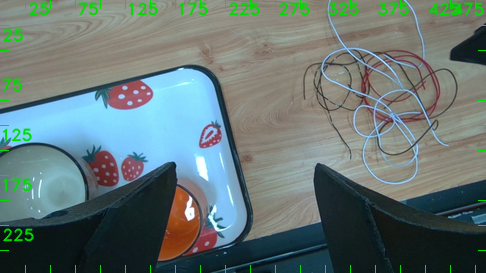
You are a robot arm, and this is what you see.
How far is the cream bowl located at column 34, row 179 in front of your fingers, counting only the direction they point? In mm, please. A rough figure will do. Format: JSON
{"answer_mm": 81}
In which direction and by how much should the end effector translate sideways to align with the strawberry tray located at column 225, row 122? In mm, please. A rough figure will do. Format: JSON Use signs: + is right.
{"right_mm": -31}
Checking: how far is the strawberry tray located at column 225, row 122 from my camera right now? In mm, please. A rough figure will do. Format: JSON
{"answer_mm": 354}
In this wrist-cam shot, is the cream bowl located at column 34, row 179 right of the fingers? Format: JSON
{"answer": false}
